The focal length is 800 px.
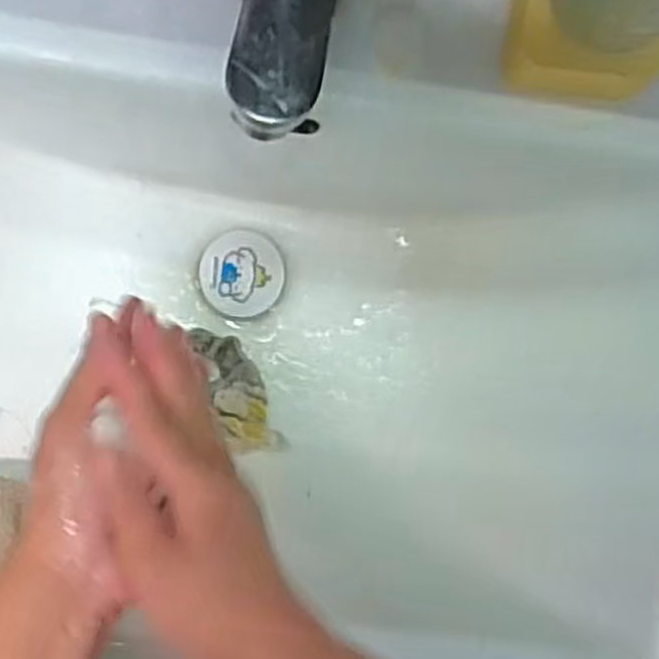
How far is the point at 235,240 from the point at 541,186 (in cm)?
21.3

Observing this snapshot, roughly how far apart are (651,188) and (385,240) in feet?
0.58

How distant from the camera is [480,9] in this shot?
1.678 feet

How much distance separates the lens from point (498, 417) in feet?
1.95

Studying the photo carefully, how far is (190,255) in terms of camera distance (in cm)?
62.9

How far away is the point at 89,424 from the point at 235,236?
29.0cm

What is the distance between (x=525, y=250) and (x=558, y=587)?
0.23 m

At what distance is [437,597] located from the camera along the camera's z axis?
22.79 inches

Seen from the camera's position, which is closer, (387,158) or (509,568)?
(509,568)

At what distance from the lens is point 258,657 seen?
315mm

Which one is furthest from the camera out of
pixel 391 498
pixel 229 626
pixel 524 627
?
pixel 391 498

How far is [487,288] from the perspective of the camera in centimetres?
61.8

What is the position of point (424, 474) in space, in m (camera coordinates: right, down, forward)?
(0.070, 0.111, 0.607)

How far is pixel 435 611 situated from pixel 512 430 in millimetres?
142

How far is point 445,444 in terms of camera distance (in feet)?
1.99

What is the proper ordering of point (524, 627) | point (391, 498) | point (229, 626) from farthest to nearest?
point (391, 498) > point (524, 627) > point (229, 626)

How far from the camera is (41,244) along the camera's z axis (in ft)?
1.88

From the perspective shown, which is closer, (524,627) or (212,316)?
(524,627)

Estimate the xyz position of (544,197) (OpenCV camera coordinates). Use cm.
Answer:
(14.2, -8.3, 60.3)

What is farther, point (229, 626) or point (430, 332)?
point (430, 332)

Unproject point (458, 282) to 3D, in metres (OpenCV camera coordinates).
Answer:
(0.091, -0.029, 0.626)

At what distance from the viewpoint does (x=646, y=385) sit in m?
0.54

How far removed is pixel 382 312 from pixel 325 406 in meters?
0.08
